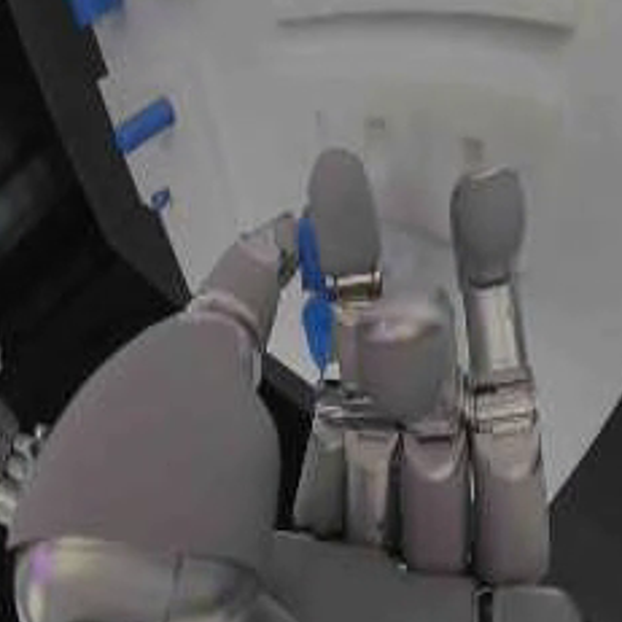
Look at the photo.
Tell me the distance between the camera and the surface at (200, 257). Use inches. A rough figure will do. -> 12
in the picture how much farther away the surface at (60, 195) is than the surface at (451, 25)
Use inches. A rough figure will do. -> 30
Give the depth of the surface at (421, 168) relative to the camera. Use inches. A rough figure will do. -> 5
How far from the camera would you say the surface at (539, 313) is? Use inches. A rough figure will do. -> 5
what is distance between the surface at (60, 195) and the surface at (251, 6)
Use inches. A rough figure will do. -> 39
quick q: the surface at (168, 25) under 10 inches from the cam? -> yes
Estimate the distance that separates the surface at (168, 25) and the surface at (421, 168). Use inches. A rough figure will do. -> 6
